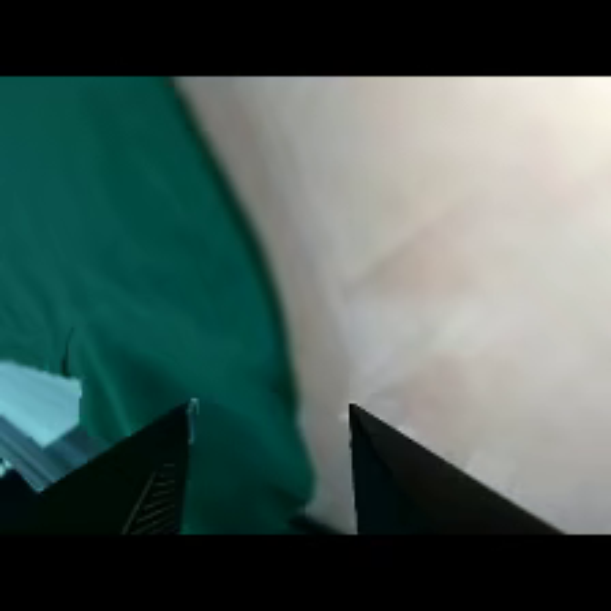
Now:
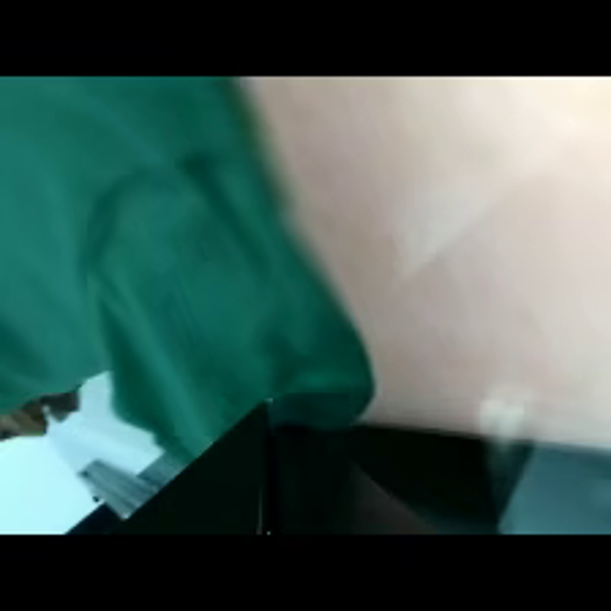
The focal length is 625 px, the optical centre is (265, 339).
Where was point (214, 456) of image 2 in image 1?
on the gripper
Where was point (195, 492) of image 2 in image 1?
on the gripper
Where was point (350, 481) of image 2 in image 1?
on the gripper
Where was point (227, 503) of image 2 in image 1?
on the gripper
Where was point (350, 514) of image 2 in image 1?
on the gripper
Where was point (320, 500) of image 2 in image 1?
on the gripper
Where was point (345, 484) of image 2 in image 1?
on the gripper
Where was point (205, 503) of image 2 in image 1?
on the gripper
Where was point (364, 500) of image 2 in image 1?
on the gripper
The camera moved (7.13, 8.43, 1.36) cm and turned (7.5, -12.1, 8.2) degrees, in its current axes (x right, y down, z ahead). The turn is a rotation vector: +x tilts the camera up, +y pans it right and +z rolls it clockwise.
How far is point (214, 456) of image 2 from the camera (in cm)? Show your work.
Match in image 1: it moves with the camera, so can't triangulate
Depth ≈ 13.0 cm
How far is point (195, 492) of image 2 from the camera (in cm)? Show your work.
Match in image 1: it moves with the camera, so can't triangulate
Depth ≈ 11.3 cm
